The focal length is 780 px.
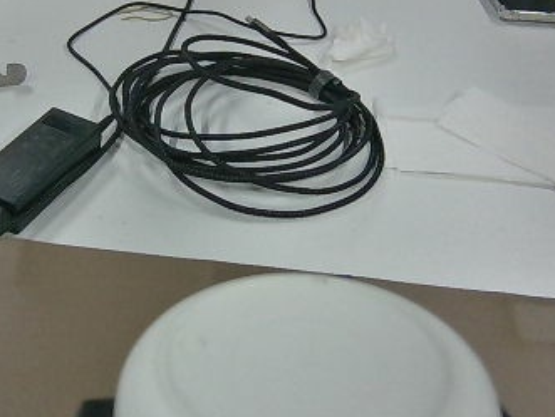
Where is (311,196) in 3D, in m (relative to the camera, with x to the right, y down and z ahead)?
(0.025, -0.009, 0.592)

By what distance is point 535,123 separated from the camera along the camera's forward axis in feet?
2.309

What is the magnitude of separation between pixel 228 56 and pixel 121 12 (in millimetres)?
144

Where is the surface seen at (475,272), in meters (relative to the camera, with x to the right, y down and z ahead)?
(0.138, 0.044, 0.559)

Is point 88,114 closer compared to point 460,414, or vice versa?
point 460,414

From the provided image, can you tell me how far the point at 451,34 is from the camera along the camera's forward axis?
0.809 metres

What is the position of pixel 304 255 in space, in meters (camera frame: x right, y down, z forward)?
(0.018, 0.032, 0.549)

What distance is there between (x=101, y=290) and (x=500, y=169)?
1.223 feet

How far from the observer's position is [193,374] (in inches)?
4.53

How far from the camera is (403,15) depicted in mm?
825

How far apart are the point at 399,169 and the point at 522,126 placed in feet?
0.462

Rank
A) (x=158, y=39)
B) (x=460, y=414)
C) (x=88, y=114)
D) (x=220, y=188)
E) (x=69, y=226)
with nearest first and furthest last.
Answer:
(x=460, y=414) → (x=69, y=226) → (x=220, y=188) → (x=88, y=114) → (x=158, y=39)

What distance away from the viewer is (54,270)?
40.7 centimetres

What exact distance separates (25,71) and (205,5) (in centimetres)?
22.0

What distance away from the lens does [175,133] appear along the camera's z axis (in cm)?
60.4

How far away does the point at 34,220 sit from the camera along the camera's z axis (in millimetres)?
535

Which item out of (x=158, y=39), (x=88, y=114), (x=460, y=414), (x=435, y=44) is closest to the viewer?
(x=460, y=414)

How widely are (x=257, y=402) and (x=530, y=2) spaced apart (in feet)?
2.754

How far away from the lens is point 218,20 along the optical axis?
774mm

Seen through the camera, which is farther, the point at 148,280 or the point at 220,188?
the point at 220,188

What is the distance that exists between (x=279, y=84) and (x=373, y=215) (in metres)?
0.172

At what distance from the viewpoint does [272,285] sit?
0.445 feet

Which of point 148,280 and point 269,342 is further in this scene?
point 148,280
